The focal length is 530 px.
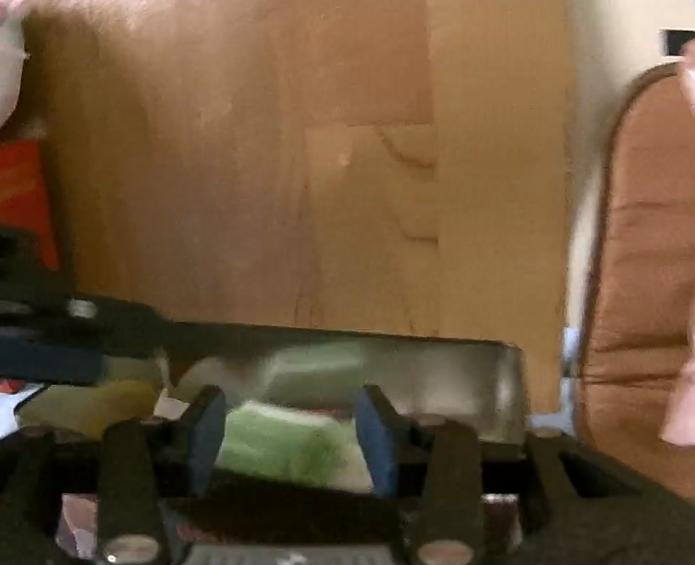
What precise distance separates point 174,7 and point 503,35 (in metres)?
0.230

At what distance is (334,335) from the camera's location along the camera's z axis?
27.0 cm

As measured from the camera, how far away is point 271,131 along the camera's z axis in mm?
352

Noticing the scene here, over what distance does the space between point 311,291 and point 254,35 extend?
0.622 ft

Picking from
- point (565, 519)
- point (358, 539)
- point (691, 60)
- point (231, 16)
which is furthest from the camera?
point (231, 16)

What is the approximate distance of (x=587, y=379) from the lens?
353 millimetres

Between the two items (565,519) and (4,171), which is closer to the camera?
(565,519)

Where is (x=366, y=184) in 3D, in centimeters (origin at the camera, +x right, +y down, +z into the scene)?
(1.3, -6.5, 35.2)

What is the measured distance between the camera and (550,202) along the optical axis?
329mm

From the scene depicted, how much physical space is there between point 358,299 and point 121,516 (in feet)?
1.091

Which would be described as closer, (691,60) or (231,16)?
(691,60)

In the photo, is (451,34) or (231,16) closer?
(451,34)

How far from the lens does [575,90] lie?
0.961 ft

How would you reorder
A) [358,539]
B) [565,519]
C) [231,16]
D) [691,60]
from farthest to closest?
[231,16], [691,60], [358,539], [565,519]

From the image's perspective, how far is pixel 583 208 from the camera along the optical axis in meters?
0.332

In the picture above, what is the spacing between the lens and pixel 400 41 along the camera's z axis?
1.003 ft

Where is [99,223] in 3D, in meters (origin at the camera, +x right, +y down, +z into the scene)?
(-0.209, -0.050, 0.413)

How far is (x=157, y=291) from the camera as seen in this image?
1.381 feet

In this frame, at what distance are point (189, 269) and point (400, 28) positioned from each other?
24.2 centimetres

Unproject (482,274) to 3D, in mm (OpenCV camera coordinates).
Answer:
(94, -6, 361)

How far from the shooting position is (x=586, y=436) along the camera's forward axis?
29.9 centimetres

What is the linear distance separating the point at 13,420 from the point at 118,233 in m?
0.177

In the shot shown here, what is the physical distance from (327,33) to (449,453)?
29.8 cm
